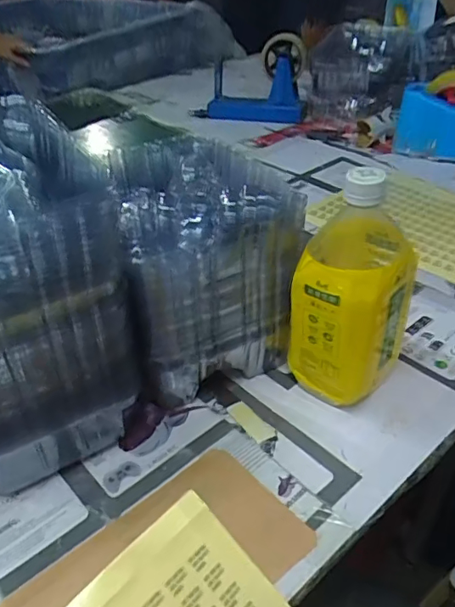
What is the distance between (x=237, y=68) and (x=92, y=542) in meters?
1.147

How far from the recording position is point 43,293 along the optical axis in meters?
0.308

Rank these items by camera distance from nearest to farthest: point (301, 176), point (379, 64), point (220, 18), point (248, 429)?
point (248, 429) → point (301, 176) → point (379, 64) → point (220, 18)

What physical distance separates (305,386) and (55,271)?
0.886 ft

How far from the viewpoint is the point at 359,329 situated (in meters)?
0.410

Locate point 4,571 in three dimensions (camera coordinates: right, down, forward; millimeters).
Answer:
(-156, 188, 345)

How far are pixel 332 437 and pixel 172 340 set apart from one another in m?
0.162

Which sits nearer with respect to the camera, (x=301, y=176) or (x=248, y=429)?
(x=248, y=429)

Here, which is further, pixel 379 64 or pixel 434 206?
pixel 379 64

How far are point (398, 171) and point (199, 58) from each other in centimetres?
78.0

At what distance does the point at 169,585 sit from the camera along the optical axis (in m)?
0.321

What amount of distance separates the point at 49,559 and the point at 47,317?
178 millimetres

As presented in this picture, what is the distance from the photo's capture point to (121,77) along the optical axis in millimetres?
1309

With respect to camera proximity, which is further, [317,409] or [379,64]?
[379,64]

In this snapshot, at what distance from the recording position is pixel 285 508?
1.281 ft

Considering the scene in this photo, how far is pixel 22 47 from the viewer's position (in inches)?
43.33

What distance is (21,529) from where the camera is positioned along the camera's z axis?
1.224ft

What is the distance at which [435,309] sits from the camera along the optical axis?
590mm

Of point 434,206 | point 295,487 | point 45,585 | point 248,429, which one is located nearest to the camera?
point 45,585

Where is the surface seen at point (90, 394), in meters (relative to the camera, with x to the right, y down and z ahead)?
(-0.102, 0.068, 0.377)

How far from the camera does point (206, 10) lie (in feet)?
4.268

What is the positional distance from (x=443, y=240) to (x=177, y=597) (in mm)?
578

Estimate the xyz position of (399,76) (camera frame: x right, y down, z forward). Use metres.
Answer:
(0.344, -0.453, 1.064)
